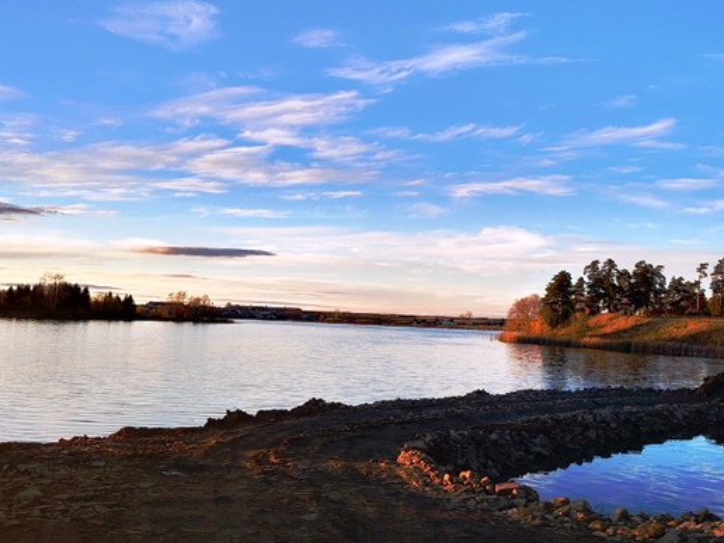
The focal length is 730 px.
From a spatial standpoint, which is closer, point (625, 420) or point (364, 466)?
point (364, 466)

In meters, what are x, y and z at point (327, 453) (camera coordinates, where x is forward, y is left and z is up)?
(18.56, 0.87, -4.68)

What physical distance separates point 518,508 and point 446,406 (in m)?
18.8

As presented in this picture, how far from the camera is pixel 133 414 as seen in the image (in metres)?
28.7

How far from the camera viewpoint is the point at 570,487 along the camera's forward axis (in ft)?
61.1

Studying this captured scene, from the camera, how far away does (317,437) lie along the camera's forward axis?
2101 cm

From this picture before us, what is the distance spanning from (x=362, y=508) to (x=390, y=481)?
270 cm

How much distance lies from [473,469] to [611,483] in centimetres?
369

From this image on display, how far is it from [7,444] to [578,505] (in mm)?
13071

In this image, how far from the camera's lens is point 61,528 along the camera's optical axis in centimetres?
1029

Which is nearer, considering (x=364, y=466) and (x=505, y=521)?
(x=505, y=521)

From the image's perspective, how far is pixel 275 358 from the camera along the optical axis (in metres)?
68.0

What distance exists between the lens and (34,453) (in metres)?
16.0

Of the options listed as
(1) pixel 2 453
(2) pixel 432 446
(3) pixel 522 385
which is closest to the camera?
(1) pixel 2 453

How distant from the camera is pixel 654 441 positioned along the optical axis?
28.2 meters

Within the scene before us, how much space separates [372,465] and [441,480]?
2317 millimetres

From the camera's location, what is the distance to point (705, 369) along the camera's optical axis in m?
65.4

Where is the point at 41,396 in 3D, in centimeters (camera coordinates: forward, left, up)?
(3249, 1401, -552)

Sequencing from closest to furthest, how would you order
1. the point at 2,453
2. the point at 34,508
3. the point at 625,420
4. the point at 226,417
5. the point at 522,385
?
the point at 34,508, the point at 2,453, the point at 226,417, the point at 625,420, the point at 522,385

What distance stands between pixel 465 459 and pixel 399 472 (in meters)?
4.81

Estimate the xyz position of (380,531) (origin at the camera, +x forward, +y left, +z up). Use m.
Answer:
(11.00, -0.29, -3.97)

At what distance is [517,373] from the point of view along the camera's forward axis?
6146cm

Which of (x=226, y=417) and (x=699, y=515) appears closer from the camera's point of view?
(x=699, y=515)
